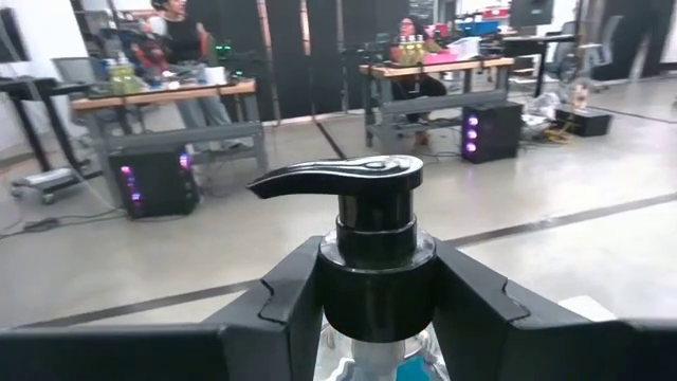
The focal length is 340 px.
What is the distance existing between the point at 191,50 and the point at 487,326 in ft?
10.259

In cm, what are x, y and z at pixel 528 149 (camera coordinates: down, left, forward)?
(-39.5, -178.5, 332.2)

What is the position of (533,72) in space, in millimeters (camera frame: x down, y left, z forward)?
(-1411, -2257, 4073)

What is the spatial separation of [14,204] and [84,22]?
203.0 centimetres

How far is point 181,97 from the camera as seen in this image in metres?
2.353

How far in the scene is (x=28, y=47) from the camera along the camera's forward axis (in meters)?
2.543

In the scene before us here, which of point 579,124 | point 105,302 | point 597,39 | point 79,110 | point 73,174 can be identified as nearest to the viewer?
point 105,302

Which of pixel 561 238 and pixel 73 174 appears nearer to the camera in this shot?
pixel 561 238

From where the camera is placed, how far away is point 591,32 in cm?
437.7

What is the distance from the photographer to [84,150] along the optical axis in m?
3.127

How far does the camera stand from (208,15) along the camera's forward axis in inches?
136.66

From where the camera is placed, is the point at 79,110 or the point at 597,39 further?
the point at 597,39

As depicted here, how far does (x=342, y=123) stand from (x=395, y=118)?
1311 mm

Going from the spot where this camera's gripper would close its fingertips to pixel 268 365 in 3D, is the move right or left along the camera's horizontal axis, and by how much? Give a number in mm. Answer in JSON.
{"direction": "left", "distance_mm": 22}

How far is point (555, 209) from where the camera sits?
2245mm

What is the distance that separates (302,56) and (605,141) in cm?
339.8

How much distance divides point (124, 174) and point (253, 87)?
3.507 ft

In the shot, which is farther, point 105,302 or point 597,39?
point 597,39

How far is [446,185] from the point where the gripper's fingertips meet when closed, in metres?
2.692

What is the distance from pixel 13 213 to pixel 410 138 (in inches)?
137.56

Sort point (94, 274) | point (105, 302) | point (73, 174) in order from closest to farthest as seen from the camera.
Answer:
point (105, 302), point (94, 274), point (73, 174)

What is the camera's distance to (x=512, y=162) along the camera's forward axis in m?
3.039

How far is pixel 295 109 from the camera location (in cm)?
438.5

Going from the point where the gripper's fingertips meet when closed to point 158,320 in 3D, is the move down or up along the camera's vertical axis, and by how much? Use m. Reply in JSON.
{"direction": "down", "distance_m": 0.566}

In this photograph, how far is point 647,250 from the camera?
1790mm

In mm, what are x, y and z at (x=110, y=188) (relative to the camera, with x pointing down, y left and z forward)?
(-10, 1727, 2497)

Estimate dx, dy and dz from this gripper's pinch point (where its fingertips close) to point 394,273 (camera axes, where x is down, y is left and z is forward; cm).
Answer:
(0.1, -0.1, -2.7)
